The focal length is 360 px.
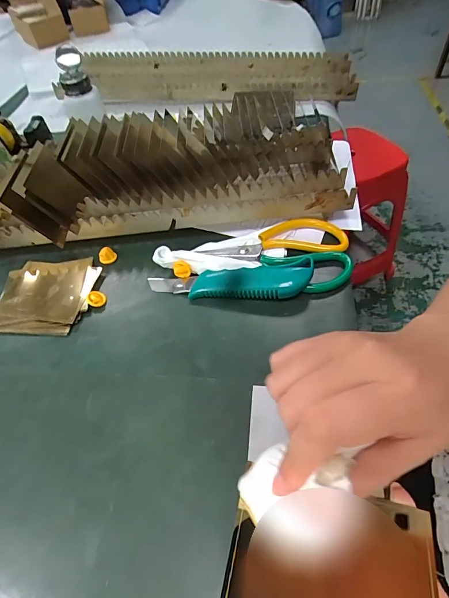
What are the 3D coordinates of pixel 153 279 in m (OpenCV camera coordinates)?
(-0.081, -0.023, 0.409)

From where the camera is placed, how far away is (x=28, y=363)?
0.35 m

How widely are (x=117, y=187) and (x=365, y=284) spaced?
41.70 inches

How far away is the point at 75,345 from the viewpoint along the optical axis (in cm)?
36.1

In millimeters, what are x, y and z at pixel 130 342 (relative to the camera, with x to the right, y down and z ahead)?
(-95, 44, 359)

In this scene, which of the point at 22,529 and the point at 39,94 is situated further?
the point at 39,94

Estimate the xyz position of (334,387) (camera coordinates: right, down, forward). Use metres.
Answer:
(0.050, 0.040, 0.163)

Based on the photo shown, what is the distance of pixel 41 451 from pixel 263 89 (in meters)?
0.62

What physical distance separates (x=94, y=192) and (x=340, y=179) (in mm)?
297

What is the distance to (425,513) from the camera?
0.19m

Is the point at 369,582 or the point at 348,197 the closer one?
the point at 369,582

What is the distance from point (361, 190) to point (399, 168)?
0.11 metres

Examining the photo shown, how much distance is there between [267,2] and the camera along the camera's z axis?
0.86 metres

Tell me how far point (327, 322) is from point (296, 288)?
0.150ft

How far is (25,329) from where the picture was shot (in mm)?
378

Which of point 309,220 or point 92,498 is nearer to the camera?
point 92,498

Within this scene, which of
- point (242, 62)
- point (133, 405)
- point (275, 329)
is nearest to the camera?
point (133, 405)

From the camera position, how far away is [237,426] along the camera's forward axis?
0.984 ft

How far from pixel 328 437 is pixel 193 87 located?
2.199 feet

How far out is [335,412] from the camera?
6.02 inches

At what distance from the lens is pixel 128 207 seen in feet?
1.46

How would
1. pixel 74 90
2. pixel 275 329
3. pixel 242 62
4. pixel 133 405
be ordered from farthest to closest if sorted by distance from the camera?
pixel 242 62 > pixel 74 90 > pixel 275 329 > pixel 133 405

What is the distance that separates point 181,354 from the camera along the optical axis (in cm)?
34.6
